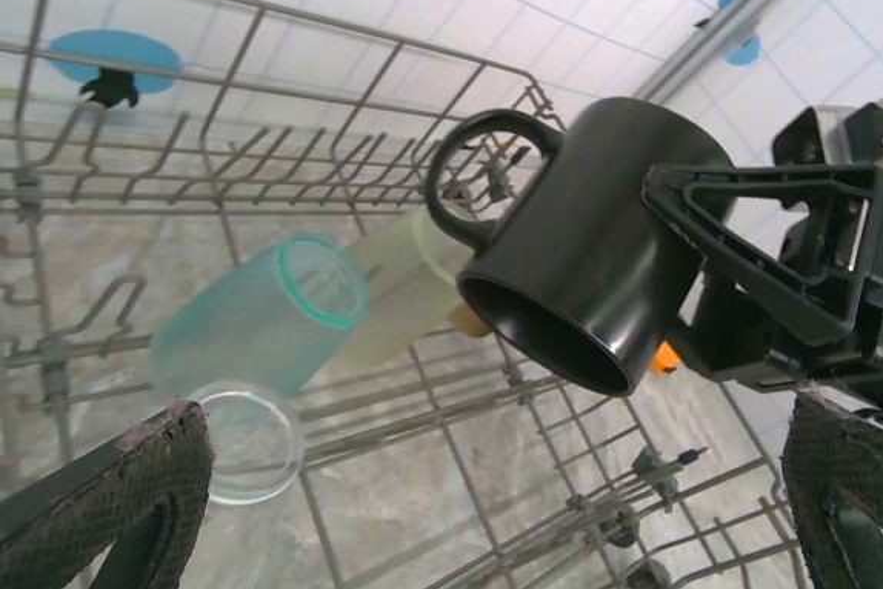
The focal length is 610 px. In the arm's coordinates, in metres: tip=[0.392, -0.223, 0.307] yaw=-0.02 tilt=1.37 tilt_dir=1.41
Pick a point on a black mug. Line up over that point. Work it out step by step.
Black mug: pixel (591, 245)
Going straight down, the gripper lands: below the picture
Offset right in the picture ≈ 0.061 m
Offset up in the picture ≈ 0.106 m
Picture right, in the arm's axes = (cos(yaw), sin(yaw)) = (cos(-0.02), sin(-0.02)) = (1.000, -0.020)
Picture up, in the arm's axes = (-sin(yaw), cos(yaw)) = (0.020, 1.000)
Move = offset right × picture right + offset up × picture up = 0.061 × (1.000, -0.020) + 0.106 × (0.020, 1.000) = (0.063, 0.105) m
New position = tip + move = (0.392, -0.223) + (0.063, 0.105) = (0.455, -0.118) m
Length of the move = √(0.063² + 0.105²) = 0.122 m
Lined up before the move (within 0.02 m)? 0.122 ≥ 0.02, so no
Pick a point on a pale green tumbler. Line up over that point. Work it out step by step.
Pale green tumbler: pixel (393, 300)
Going straight down, the gripper lands: below the picture
Offset right in the picture ≈ 0.052 m
Offset up in the picture ≈ 0.180 m
Picture right, in the arm's axes = (cos(yaw), sin(yaw)) = (cos(-0.02), sin(-0.02)) = (1.000, -0.020)
Picture up, in the arm's axes = (-sin(yaw), cos(yaw)) = (0.020, 1.000)
Move = offset right × picture right + offset up × picture up = 0.052 × (1.000, -0.020) + 0.180 × (0.020, 1.000) = (0.056, 0.179) m
New position = tip + move = (0.392, -0.223) + (0.056, 0.179) = (0.448, -0.044) m
Length of the move = √(0.056² + 0.179²) = 0.188 m
Lined up before the move (within 0.02 m)? 0.188 ≥ 0.02, so no
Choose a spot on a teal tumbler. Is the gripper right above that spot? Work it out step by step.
Teal tumbler: pixel (260, 323)
Going straight down, the gripper lands: below the picture
Offset right in the picture ≈ -0.014 m
Offset up in the picture ≈ 0.128 m
Picture right, in the arm's axes = (cos(yaw), sin(yaw)) = (cos(-0.02), sin(-0.02)) = (1.000, -0.020)
Picture up, in the arm's axes = (-sin(yaw), cos(yaw)) = (0.020, 1.000)
Move = offset right × picture right + offset up × picture up = -0.014 × (1.000, -0.020) + 0.128 × (0.020, 1.000) = (-0.011, 0.128) m
New position = tip + move = (0.392, -0.223) + (-0.011, 0.128) = (0.381, -0.095) m
Length of the move = √((-0.011)² + 0.128²) = 0.128 m
Lined up (within 0.02 m)? 0.128 ≥ 0.02, so no
